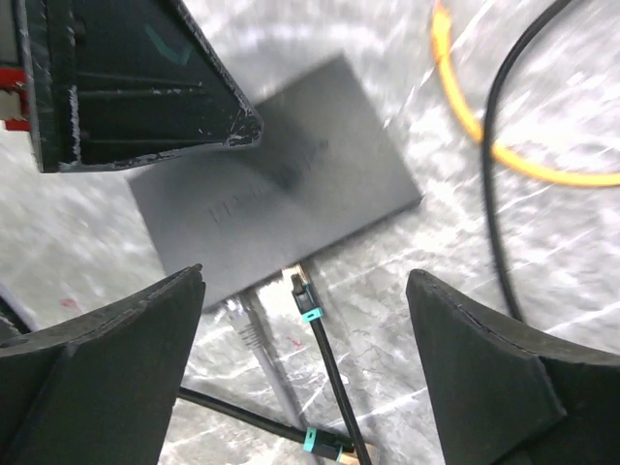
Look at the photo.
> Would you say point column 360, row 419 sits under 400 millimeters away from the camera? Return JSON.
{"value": true}
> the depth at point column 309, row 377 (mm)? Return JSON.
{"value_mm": 239}
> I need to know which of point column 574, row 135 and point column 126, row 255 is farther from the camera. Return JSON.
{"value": "point column 126, row 255"}
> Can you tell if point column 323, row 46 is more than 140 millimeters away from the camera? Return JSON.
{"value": true}
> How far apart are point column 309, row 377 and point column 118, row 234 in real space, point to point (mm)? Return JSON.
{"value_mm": 168}
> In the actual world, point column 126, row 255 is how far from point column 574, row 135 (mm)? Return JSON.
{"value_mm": 300}
